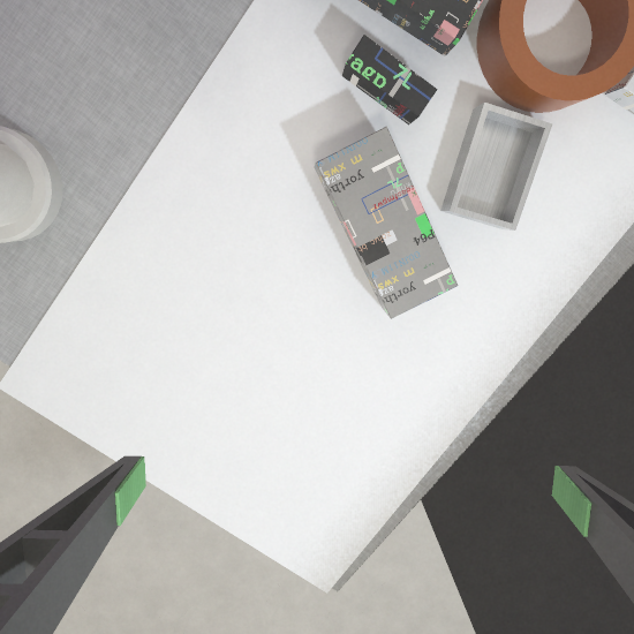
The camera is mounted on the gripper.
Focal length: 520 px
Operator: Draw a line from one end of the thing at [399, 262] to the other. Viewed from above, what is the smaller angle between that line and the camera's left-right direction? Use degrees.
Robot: 63 degrees
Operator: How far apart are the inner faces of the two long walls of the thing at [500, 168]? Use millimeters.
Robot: 47 mm
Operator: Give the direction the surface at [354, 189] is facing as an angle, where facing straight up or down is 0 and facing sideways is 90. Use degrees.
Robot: 0 degrees
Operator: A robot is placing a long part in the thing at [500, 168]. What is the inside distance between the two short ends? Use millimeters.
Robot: 75 mm
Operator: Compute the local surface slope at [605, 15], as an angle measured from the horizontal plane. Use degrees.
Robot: 90 degrees
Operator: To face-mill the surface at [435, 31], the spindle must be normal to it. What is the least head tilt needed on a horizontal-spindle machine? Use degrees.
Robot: 1 degree
